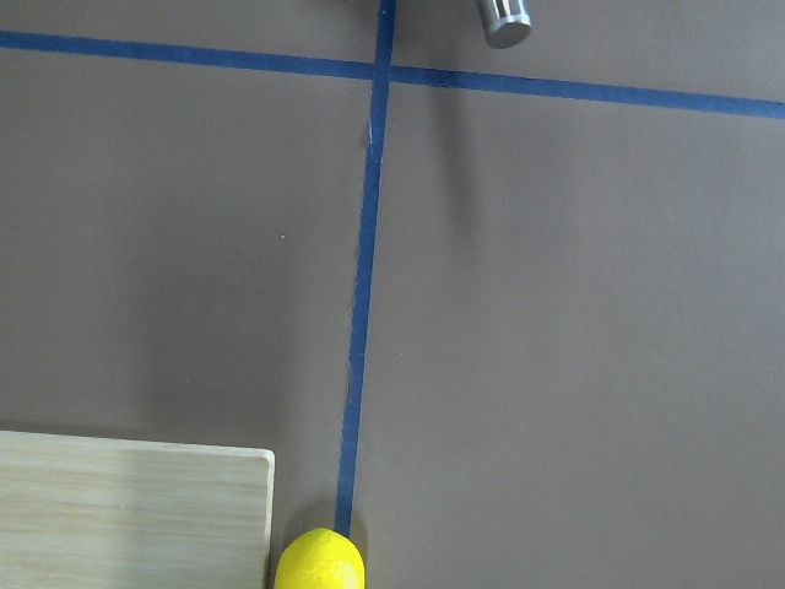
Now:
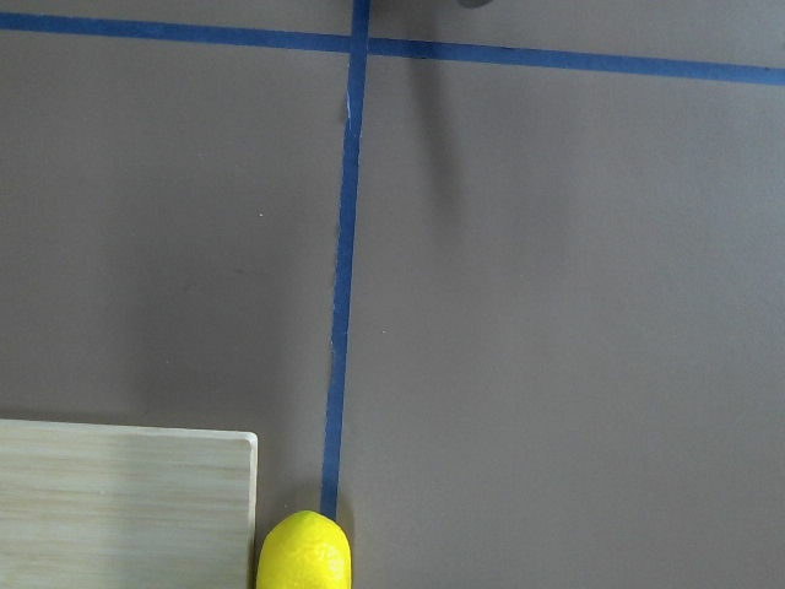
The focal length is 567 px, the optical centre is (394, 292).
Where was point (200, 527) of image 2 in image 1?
[217, 542]
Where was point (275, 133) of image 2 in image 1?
[298, 156]
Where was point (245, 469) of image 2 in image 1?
[263, 486]
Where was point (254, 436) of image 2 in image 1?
[272, 454]
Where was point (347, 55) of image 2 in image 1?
[370, 82]
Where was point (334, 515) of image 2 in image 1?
[348, 533]
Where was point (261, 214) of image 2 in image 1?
[283, 235]
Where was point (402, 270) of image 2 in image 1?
[420, 293]
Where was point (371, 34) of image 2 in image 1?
[394, 63]
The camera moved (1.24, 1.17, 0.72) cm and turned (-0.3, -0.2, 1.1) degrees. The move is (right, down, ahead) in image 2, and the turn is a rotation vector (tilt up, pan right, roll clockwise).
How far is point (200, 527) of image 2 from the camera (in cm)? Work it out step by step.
Match in image 1: (217, 542)
Lens distortion: small
Without the rotation = (217, 542) rotated by (0.3, 0.2, -1.1) degrees = (224, 542)
Disparity in x = 224 − 200 = 24 px
Pixels from centre = 224 − 394 = -170 px
Depth = (focal length × move right − pixels from centre × move ahead) ÷ disparity = (567 × 1.24 − (-170) × 0.72) ÷ 24 = (703.08 − (-122.4)) ÷ 24 = 825.48 ÷ 24 = 34.4 cm
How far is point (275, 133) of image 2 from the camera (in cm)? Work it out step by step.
Match in image 1: (298, 156)
Lens distortion: small
Without the rotation = (298, 156) rotated by (0.3, 0.2, -1.1) degrees = (297, 155)
Disparity in x = 297 − 275 = 22 px
Pixels from centre = 297 − 394 = -97 px
Depth = (focal length × move right − pixels from centre × move ahead) ÷ disparity = (567 × 1.24 − (-97) × 0.72) ÷ 22 = (703.08 − (-69.84)) ÷ 22 = 772.92 ÷ 22 = 35.1 cm
